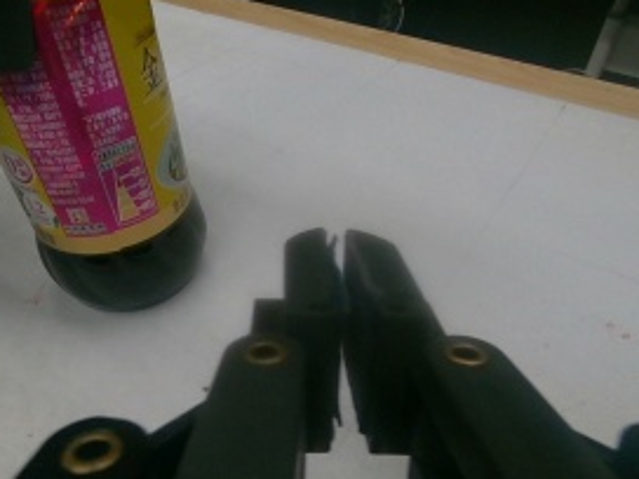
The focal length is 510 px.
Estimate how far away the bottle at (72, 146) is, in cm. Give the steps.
Real span ≈ 5.6 cm
Edge pixels: (0, 164), (176, 122)
Apparent span = √((176 − 0)² + (164 − 122)²) = 181 px
Depth = focal length × real span ÷ apparent span = 510 × 5.6 ÷ 181 = 15.8 cm
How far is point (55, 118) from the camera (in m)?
0.141
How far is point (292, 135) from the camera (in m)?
0.302
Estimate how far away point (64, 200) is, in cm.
16.0
